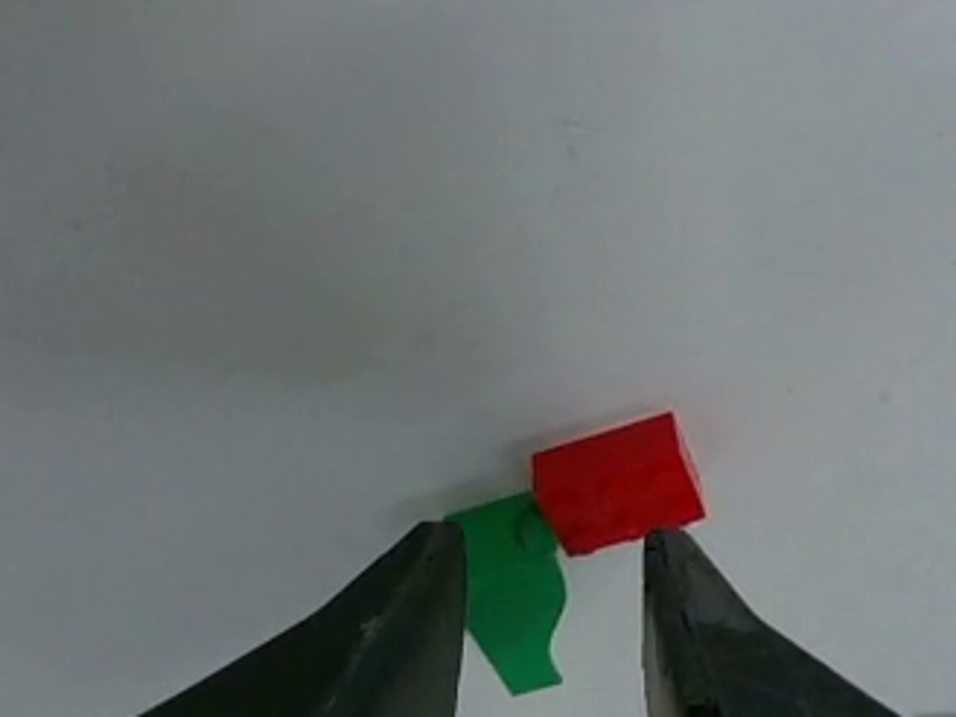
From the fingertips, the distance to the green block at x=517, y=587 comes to four centimetres.
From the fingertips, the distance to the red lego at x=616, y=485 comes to three centimetres.
